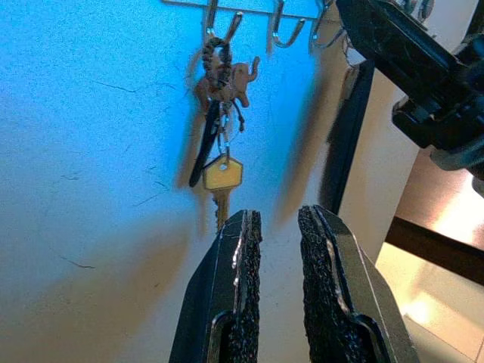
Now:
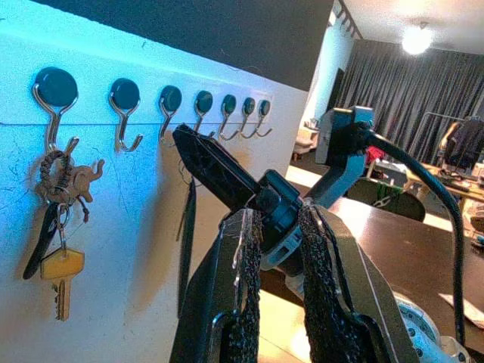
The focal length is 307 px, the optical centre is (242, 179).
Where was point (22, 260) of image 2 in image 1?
[185, 169]
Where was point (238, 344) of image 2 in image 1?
on the gripper
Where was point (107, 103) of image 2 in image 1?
out of view
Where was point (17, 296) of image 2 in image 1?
[182, 206]
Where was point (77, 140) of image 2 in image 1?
[239, 17]
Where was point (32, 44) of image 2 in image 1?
out of view
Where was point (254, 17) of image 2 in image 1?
out of view
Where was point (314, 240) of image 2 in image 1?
on the gripper
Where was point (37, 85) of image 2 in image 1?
out of view
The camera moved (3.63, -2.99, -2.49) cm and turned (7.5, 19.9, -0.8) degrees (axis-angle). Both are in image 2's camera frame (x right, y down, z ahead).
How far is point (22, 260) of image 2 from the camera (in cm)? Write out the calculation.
Match in image 1: (185, 169)
Lens distortion: small
Corrected for the turn = (185, 169) rotated by (-7.5, -19.9, 0.8) degrees = (61, 209)
Disparity in y = 209 - 260 = -51 px
Pixels from centre = 209 - 179 = 30 px
Depth = (focal length · move down - pixels from centre · move ahead) / disparity = (307 · (-2.99) - 30 · (-2.49)) / (-51) = (-917.93 - (-74.7)) / (-51) = -843.23 / (-51) = 16.5 cm
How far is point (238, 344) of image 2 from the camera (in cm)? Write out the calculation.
Match in image 1: it moves with the camera, so can't triangulate
Estimated depth ≈ 6.3 cm
